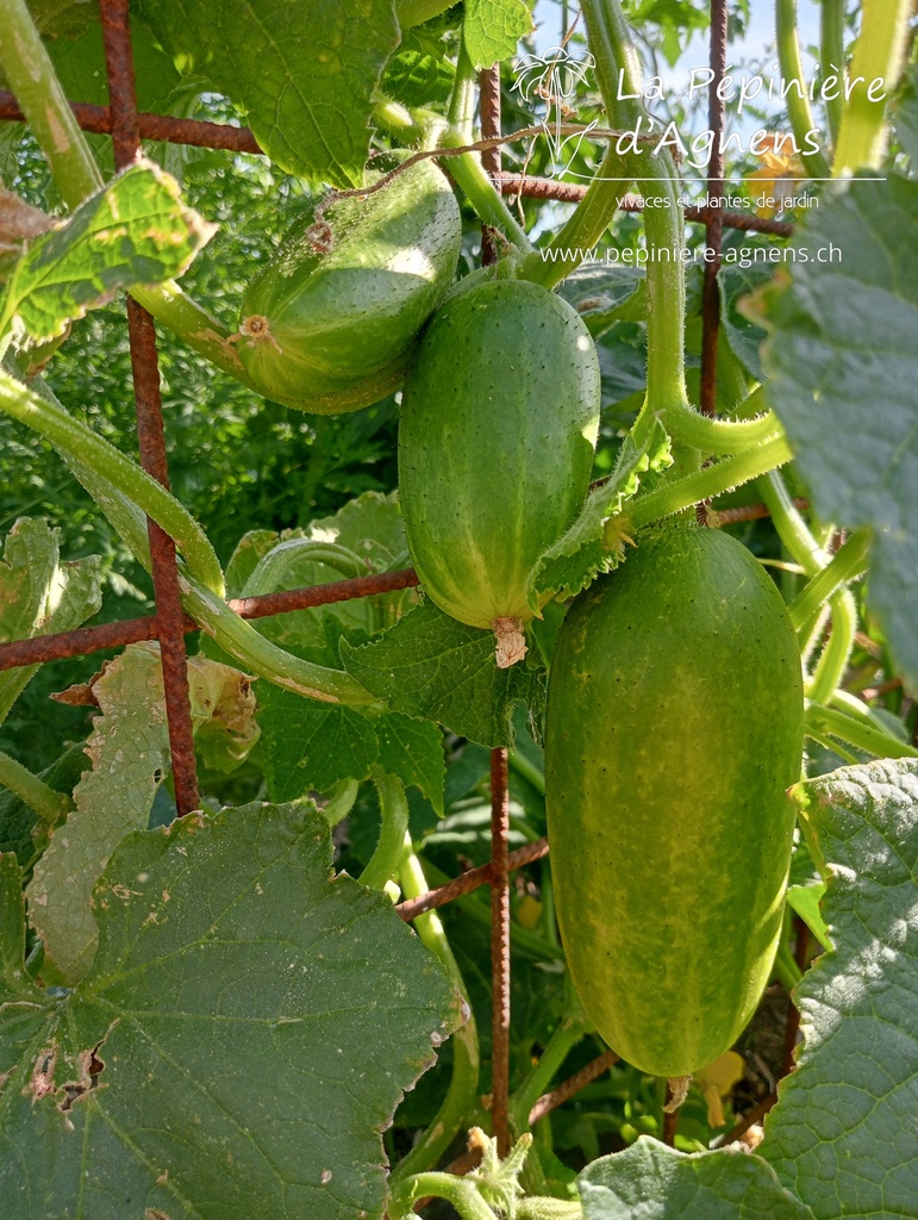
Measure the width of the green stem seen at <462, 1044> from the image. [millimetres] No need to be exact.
8

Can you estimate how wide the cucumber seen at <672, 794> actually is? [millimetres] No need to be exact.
69

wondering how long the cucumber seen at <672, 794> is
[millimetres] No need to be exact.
154

